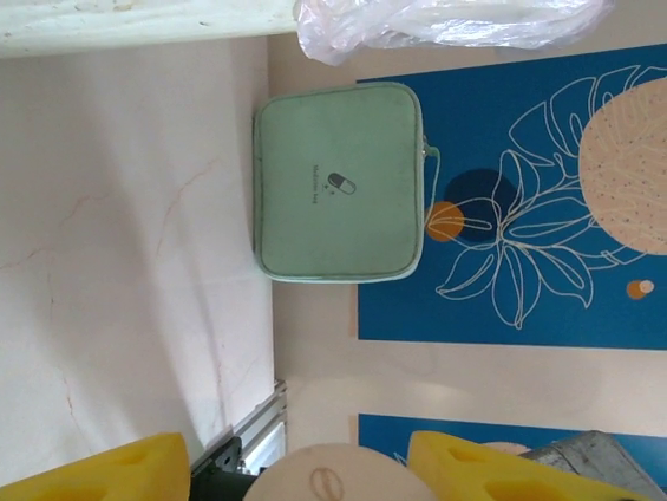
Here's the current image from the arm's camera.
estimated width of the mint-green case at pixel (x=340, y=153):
22.7 centimetres
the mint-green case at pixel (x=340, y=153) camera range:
61.1 centimetres
